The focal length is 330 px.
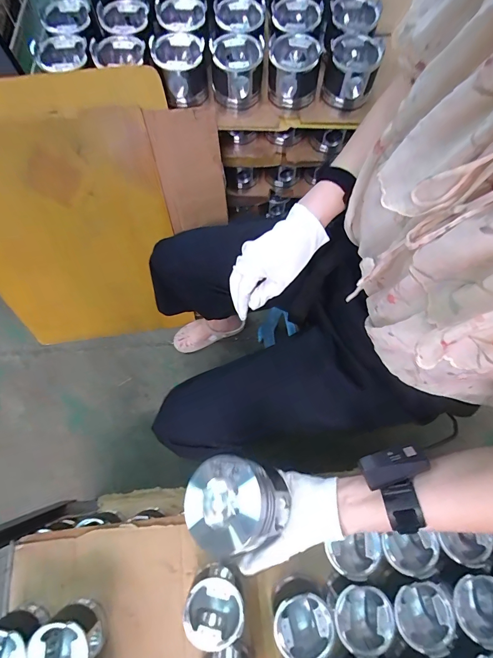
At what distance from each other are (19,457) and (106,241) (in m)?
0.731

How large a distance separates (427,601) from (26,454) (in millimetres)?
1108

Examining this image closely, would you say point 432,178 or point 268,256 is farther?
point 268,256

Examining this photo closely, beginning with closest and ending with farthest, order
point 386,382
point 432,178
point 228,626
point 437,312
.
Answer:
point 432,178, point 437,312, point 386,382, point 228,626

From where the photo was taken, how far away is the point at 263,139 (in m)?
0.817

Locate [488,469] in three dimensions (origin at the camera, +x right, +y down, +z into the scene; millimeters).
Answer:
(251, 145, 343)

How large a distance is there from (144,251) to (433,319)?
0.841 m

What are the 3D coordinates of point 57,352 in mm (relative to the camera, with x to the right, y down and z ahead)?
(-635, 77, 1111)

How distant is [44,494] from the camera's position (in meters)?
1.003

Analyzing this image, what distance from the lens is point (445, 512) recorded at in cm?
34.8

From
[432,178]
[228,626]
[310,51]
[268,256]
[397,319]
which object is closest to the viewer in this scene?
[432,178]

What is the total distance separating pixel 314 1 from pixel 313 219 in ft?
1.969

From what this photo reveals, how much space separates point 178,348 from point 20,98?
2.315 feet

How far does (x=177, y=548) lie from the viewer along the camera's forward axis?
2.157 feet

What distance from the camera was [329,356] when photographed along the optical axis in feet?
1.687

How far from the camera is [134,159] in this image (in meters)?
0.735

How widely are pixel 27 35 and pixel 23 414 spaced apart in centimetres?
99.9

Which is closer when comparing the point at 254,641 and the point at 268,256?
the point at 268,256

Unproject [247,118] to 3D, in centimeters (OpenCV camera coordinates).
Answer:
(0.3, -44.3, 69.5)

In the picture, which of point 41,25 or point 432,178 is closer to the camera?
point 432,178

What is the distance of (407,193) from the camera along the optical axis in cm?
24.7

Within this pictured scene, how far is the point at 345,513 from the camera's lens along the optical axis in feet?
1.279

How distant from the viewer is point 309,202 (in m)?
0.412
